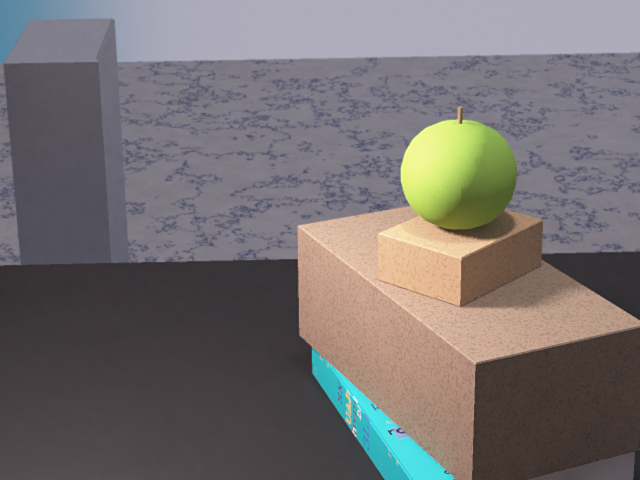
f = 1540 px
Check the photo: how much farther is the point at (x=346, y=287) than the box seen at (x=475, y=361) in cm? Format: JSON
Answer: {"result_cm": 13.9}
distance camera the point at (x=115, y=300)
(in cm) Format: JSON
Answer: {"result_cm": 118.6}
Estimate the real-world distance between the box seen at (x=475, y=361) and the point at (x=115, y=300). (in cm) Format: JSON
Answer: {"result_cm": 42.7}
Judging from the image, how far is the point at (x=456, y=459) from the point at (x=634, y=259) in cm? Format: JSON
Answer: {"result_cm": 43.4}
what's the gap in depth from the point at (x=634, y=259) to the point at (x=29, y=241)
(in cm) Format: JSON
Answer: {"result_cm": 86.0}
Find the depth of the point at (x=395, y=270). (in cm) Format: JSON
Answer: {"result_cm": 92.9}
